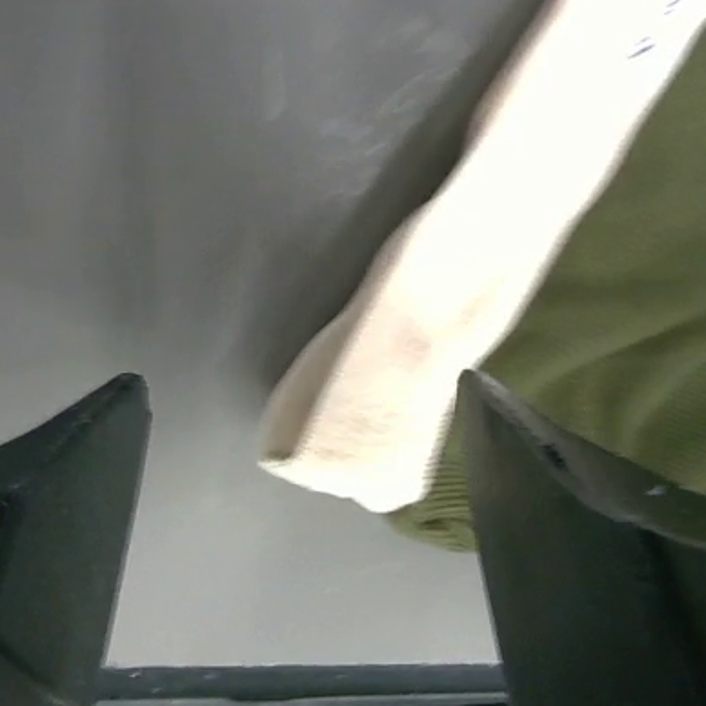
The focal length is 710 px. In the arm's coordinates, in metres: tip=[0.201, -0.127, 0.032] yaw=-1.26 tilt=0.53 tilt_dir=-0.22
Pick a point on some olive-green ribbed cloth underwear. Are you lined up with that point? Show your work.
Olive-green ribbed cloth underwear: pixel (692, 337)
Where the gripper would land: (272, 340)
Gap right in the picture ≈ 0.123 m
Gap up in the picture ≈ -0.016 m
Picture right, in the arm's axes = (cos(yaw), sin(yaw)) = (cos(-1.26), sin(-1.26)) = (0.306, -0.952)
Picture up, in the arm's axes = (-sin(yaw), cos(yaw)) = (0.952, 0.306)
Move = gap right · picture right + gap up · picture up = 0.123 · (0.306, -0.952) + (-0.016) · (0.952, 0.306) = (0.022, -0.122) m
Goal = tip + move = (0.201, -0.127) + (0.022, -0.122) = (0.223, -0.249) m
Distance to move = √(0.022² + (-0.122)²) = 0.124 m
Lined up (within 0.02 m)? 0.124 ≥ 0.02, so no
